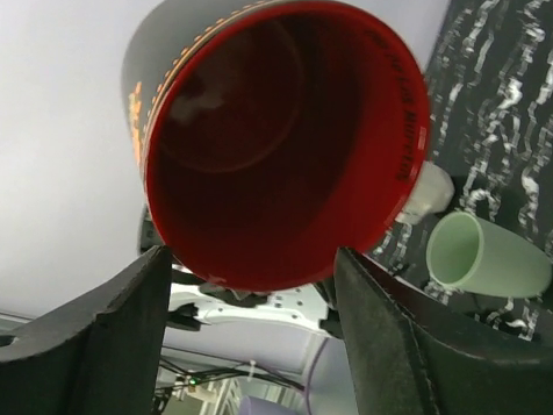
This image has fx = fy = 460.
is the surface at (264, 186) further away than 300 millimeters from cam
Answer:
no
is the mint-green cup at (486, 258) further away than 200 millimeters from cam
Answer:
yes
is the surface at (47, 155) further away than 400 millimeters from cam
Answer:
yes
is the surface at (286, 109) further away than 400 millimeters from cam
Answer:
no
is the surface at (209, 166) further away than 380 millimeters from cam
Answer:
no
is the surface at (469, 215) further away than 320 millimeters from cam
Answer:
yes
